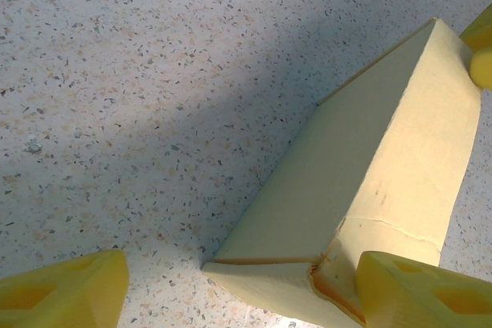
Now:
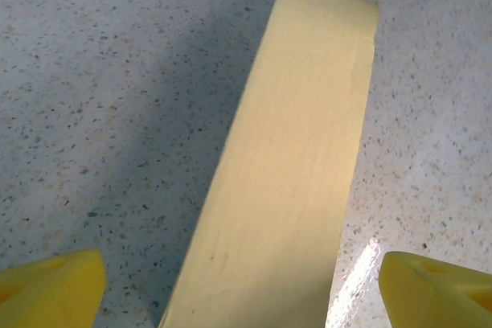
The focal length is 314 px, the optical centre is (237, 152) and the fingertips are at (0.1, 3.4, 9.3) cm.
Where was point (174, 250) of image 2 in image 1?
[232, 210]
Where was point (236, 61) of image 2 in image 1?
[325, 79]
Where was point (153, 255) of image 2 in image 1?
[213, 206]
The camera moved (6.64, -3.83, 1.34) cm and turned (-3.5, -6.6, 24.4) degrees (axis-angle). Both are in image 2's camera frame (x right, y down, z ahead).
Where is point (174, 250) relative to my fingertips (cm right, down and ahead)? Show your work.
Same point in image 1: (232, 210)
Lens distortion: small
Corrected for the turn = (232, 210) rotated by (3.5, 6.6, -24.4) degrees = (288, 181)
Parallax in x = 288 − 174 = 114 px
Pixels from centre = 288 − 237 = 51 px
Depth = (focal length × move right − pixels from centre × move ahead) ÷ parallax = (314 × 6.64 − 51 × 1.34) ÷ 114 = (2084.96 − 68.34) ÷ 114 = 2016.62 ÷ 114 = 17.7 cm
Right of the camera = (x − centre x) × depth ÷ focal length = (174 − 237) × 17.7 ÷ 314 = -3.6 cm
Down from the camera = (y − centre y) × depth ÷ focal length = (250 − 152) × 17.7 ÷ 314 = 5.5 cm
Offset = (right, down, depth) − fingertips = (-3.6, 5.5, 17.7) − (0.1, 3.4, 9.3) = (-3.7, 2.1, 8.4) cm
Between the fingers? no
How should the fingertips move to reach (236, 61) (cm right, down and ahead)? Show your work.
Same point in image 1: (325, 79)
Lens distortion: small
Corrected for the turn = (325, 79) rotated by (3.5, 6.6, -24.4) degrees = (322, 17)
Parallax in x = 322 − 236 = 86 px
Pixels from centre = 322 − 237 = 85 px
Depth = (focal length × move right − pixels from centre × move ahead) ÷ parallax = (314 × 6.64 − 85 × 1.34) ÷ 86 = (2084.96 − 113.9) ÷ 86 = 1971.06 ÷ 86 = 22.9 cm
Right of the camera = (x − centre x) × depth ÷ focal length = (236 − 237) × 22.9 ÷ 314 = -0.1 cm
Down from the camera = (y − centre y) × depth ÷ focal length = (61 − 152) × 22.9 ÷ 314 = -6.6 cm
Offset = (right, down, depth) − fingertips = (-0.1, -6.6, 22.9) − (0.1, 3.4, 9.3) = (-0.2, -10.0, 13.6) cm
Between the fingers? no
